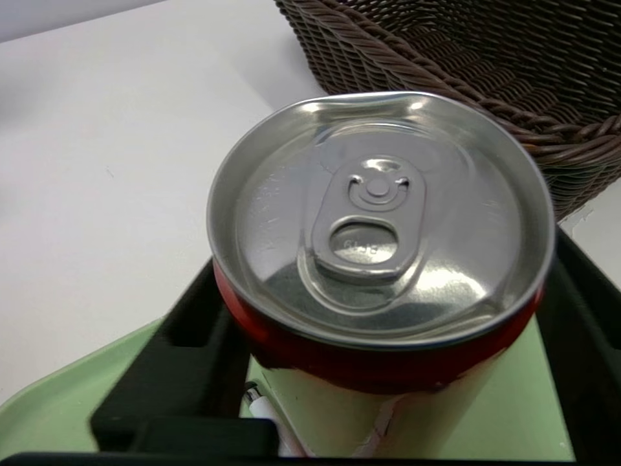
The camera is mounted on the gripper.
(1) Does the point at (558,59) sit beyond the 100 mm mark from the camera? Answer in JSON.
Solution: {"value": true}
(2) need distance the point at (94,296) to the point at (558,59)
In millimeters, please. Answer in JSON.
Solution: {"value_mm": 348}
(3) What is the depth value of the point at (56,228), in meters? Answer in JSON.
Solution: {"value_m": 0.282}
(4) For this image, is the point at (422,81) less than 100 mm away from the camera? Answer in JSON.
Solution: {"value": false}
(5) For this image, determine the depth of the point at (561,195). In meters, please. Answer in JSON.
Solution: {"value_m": 0.190}
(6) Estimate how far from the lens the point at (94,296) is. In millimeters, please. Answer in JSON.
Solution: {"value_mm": 244}
